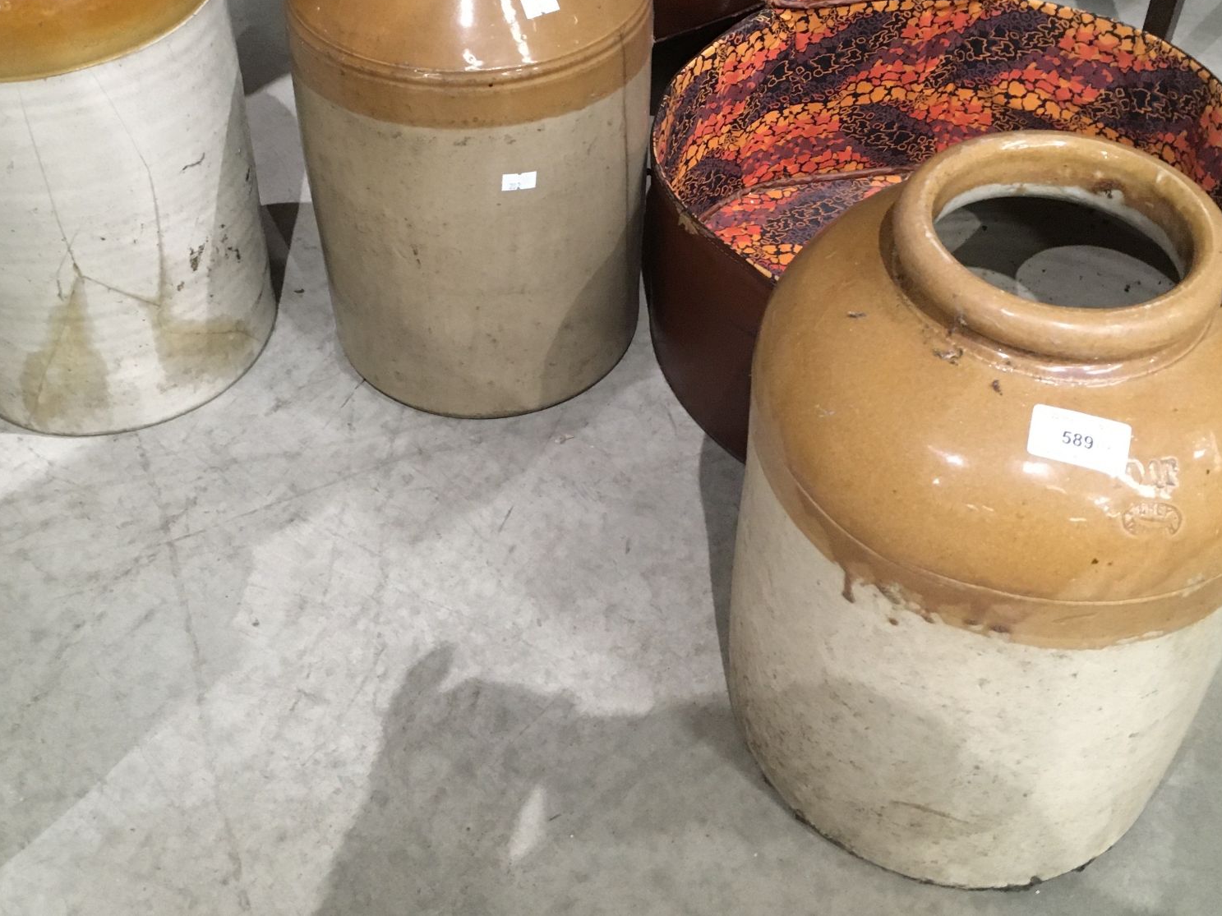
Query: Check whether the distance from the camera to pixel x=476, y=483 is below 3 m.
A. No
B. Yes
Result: B
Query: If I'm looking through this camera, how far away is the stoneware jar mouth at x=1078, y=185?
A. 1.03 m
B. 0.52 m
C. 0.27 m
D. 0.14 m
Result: A
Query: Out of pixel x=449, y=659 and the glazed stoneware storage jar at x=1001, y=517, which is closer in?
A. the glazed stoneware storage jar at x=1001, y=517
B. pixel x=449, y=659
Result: A
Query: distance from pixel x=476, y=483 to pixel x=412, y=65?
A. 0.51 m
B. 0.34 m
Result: B
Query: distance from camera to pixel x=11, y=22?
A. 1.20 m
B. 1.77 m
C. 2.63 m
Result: A
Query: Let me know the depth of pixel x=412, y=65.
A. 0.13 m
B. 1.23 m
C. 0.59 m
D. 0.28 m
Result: B
